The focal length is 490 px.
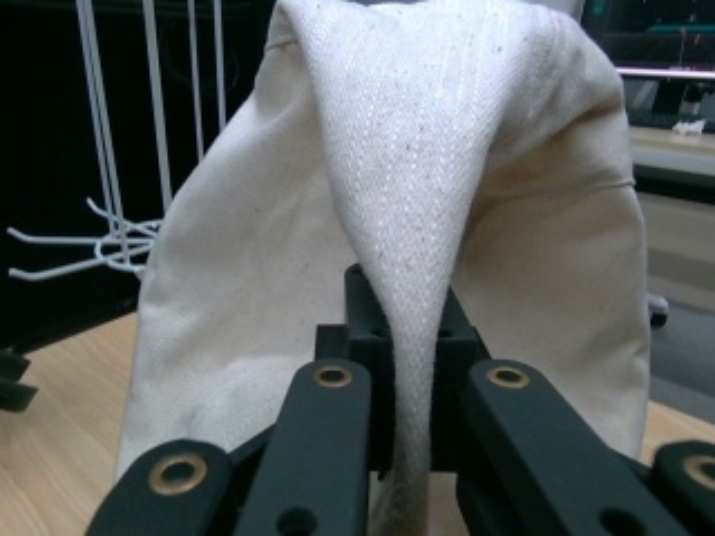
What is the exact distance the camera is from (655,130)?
1.391m

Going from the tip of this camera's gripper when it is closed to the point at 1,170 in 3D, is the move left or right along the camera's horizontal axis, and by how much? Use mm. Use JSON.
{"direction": "left", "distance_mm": 695}

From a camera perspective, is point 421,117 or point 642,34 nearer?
point 421,117

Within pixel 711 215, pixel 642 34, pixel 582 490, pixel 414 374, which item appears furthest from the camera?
pixel 642 34

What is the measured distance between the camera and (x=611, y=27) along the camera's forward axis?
1.560 m

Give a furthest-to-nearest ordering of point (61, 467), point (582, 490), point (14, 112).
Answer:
point (14, 112) > point (61, 467) > point (582, 490)

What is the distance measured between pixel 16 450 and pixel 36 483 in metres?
0.053

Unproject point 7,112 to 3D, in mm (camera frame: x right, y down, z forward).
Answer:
(-663, -295, 900)

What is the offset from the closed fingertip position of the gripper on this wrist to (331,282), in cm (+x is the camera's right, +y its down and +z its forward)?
(-1.5, -0.2, 5.2)

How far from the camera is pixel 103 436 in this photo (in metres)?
0.442

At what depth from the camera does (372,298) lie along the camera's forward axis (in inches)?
3.76

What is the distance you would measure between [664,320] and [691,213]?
2.397 feet

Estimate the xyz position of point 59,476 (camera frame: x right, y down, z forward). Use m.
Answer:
(-0.250, 0.175, 0.399)

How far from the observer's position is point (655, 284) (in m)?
1.352

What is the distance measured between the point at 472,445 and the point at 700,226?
4.764 ft

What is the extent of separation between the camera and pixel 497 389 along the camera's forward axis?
0.069 m

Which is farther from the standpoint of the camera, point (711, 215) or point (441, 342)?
point (711, 215)

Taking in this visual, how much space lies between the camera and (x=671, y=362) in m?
1.630

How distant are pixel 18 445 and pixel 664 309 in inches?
79.37

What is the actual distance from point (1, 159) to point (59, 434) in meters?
0.722

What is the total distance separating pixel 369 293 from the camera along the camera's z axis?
9.8 cm

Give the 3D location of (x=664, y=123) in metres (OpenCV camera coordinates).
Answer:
(0.883, -0.415, 1.404)

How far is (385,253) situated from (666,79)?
5.919 feet

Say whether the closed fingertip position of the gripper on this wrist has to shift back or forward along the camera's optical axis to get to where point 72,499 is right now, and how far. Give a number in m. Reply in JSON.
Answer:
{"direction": "forward", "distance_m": 0.268}

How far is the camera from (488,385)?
0.230ft

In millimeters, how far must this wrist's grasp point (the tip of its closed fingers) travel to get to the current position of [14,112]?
1078

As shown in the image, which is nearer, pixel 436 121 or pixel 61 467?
pixel 436 121
